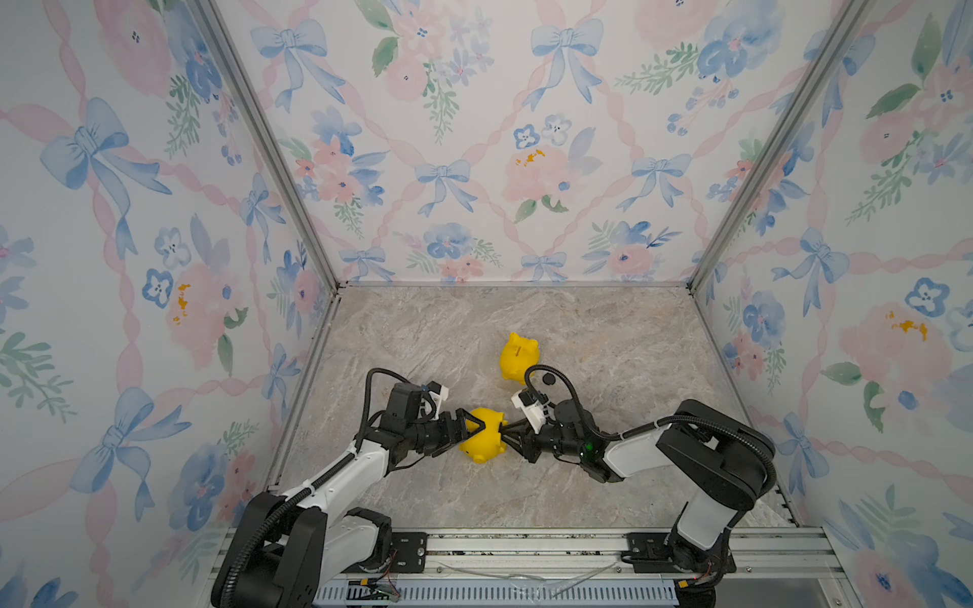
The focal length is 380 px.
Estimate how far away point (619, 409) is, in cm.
96.2
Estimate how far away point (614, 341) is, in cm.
109.8
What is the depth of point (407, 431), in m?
0.724
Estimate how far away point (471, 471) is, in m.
0.864
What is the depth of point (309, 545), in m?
0.416
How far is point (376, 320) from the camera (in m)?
1.142
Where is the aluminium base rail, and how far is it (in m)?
(501, 561), 0.752 m
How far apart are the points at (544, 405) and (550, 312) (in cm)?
44.0
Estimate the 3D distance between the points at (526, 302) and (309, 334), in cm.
67.1
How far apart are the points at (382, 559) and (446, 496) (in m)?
0.185
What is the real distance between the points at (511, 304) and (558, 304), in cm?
14.7
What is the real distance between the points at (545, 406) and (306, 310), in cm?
76.7
